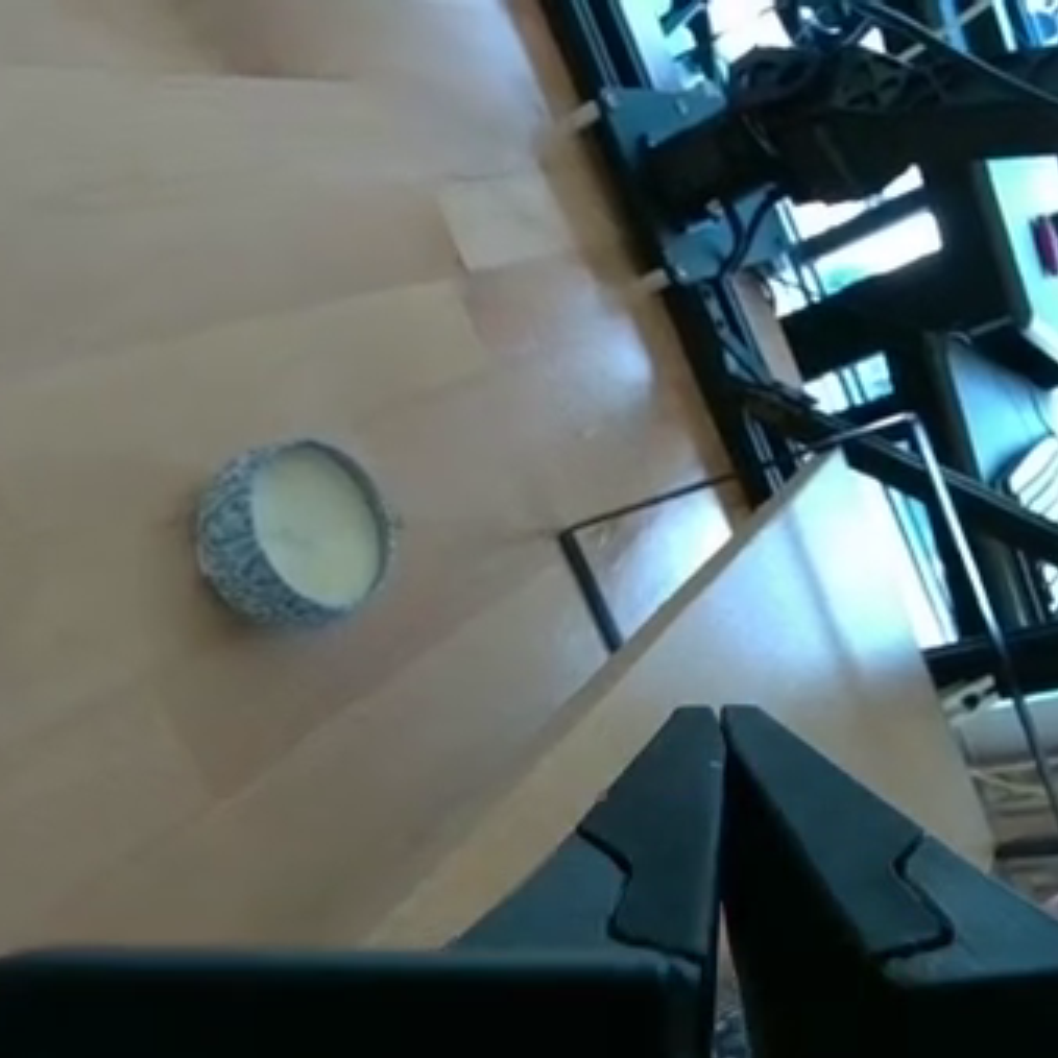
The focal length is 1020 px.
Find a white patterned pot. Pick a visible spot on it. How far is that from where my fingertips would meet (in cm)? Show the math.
Where the fingertips would meet: pixel (711, 751), depth ≈ 11.0 cm
White patterned pot: pixel (298, 530), depth ≈ 32.9 cm
Forward = object depth - fingertip depth = 32.9 - 11.0 = 21.9 cm
Right of the fingertips ≈ -11.3 cm
Down from the fingertips ≈ -3.3 cm
Total distance = sqrt(forward^2 + right^2 + down^2) = sqrt(21.9^2 + (-11.3)^2 + (-3.3)^2) = 24.9 cm
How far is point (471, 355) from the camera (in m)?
0.475
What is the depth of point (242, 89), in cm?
39.9
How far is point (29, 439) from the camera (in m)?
0.294
